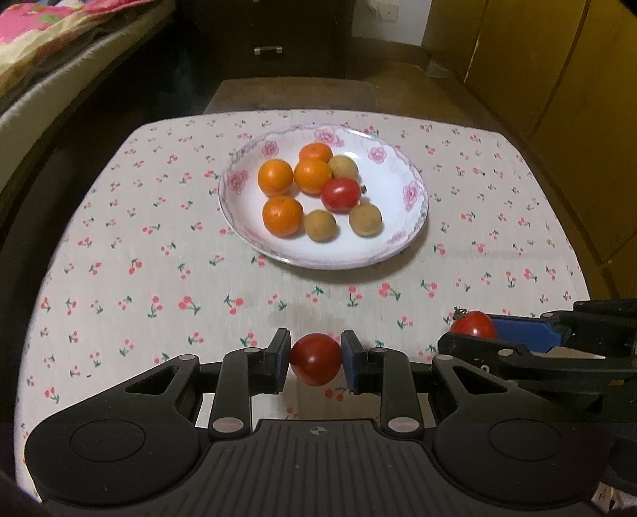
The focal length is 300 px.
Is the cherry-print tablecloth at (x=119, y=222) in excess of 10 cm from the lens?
Yep
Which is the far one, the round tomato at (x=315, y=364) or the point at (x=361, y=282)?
The point at (x=361, y=282)
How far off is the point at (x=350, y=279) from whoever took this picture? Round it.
0.24 m
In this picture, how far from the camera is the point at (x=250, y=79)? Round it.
0.47 m
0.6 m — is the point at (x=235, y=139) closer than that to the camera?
Yep
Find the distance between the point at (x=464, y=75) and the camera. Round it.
0.88 m
